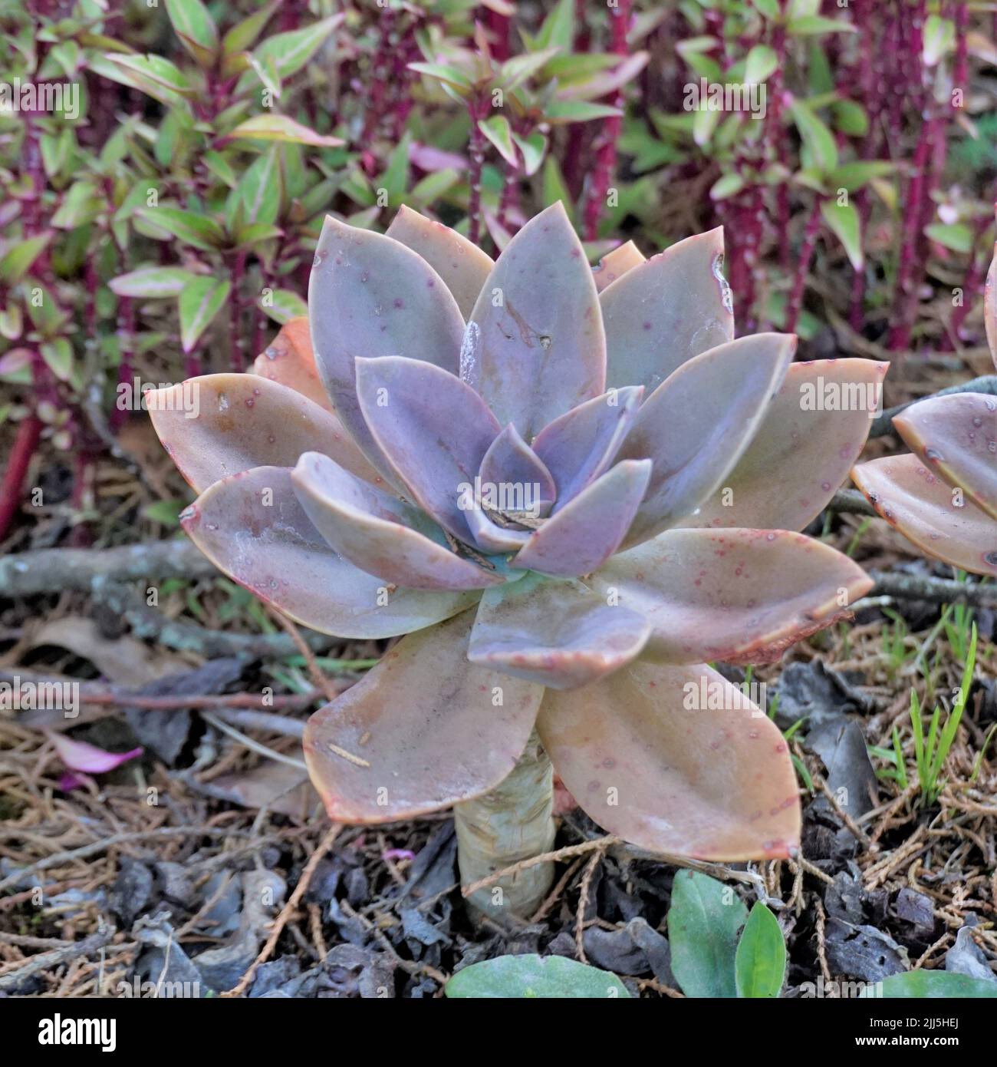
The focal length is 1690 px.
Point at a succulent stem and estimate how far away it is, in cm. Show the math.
Pixel: (510, 837)
Edges: (493, 916), (533, 733)
Apparent span = sqrt((533 - 493)^2 + (916 - 733)^2) = 187 px
Actual span ≈ 3.6 cm
Distance from the camera = focal length * actual span / apparent span = 1690 * 3.6 / 187 = 32.5 cm
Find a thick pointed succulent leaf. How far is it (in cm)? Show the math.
Pixel: (302, 563)
Edges: (195, 500), (419, 629)
Apparent span = sqrt((419 - 195)^2 + (629 - 500)^2) = 258 px
Actual span ≈ 4.5 cm
Distance from the camera = focal length * actual span / apparent span = 1690 * 4.5 / 258 = 29.5 cm
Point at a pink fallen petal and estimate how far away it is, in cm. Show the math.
Pixel: (87, 754)
Edges: (48, 738), (141, 754)
Apparent span = sqrt((141 - 48)^2 + (754 - 738)^2) = 94 px
Actual span ≈ 2.2 cm
Distance from the camera = focal length * actual span / apparent span = 1690 * 2.2 / 94 = 39.6 cm
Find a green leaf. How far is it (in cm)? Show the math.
Pixel: (534, 981)
Edges: (451, 979), (624, 985)
Apparent span = sqrt((624 - 451)^2 + (985 - 979)^2) = 173 px
Actual span ≈ 3.1 cm
Distance from the camera = focal length * actual span / apparent span = 1690 * 3.1 / 173 = 30.3 cm
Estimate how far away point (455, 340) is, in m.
0.31
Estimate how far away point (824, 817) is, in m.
0.35
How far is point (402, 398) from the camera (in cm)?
29.1
